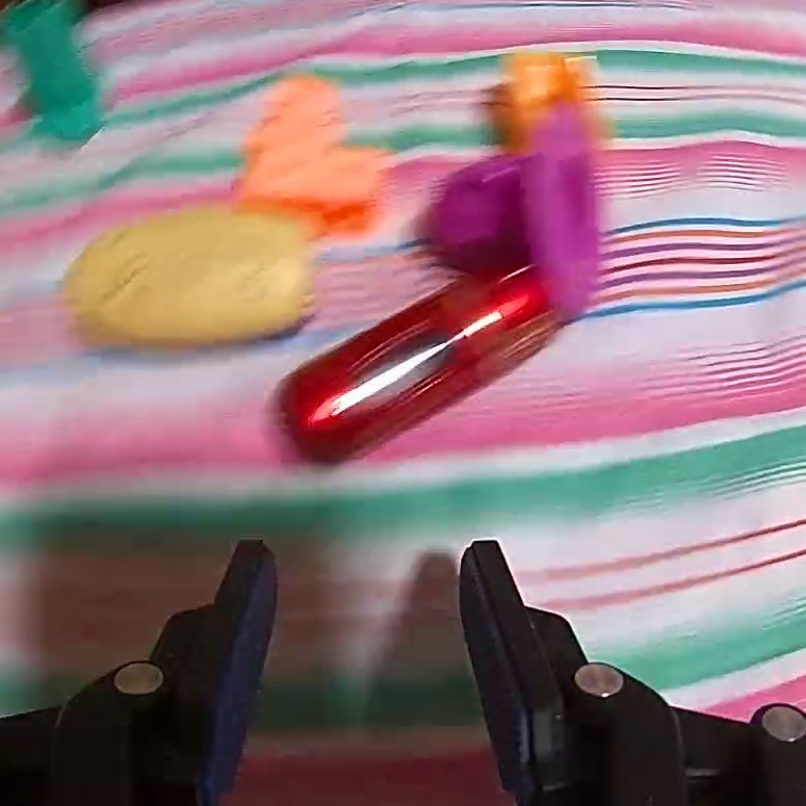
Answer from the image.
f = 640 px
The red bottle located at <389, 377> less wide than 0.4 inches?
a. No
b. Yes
a.
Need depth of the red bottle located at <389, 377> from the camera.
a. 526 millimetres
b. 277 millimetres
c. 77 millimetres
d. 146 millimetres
d.
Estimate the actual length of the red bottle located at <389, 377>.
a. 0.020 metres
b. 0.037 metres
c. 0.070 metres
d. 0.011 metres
c.
